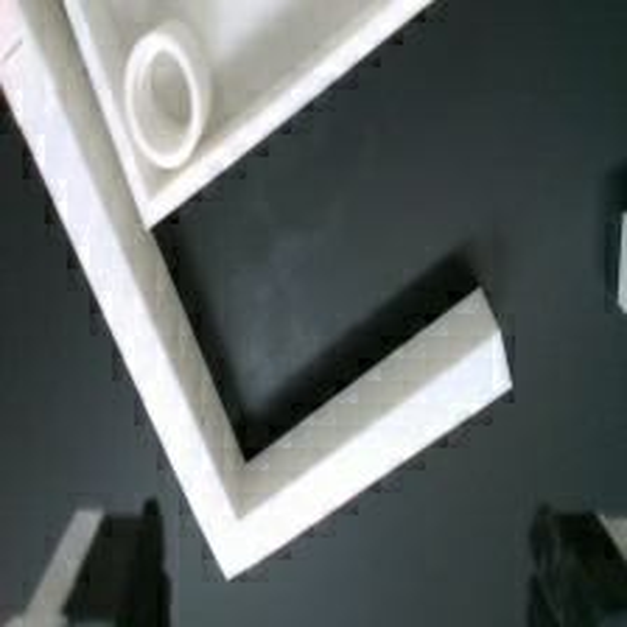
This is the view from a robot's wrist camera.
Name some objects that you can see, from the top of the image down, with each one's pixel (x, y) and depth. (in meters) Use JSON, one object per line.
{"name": "white tray", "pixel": [270, 60], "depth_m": 0.214}
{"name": "white ring", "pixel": [169, 144], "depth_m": 0.203}
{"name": "white L-shaped block", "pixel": [454, 368], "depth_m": 0.225}

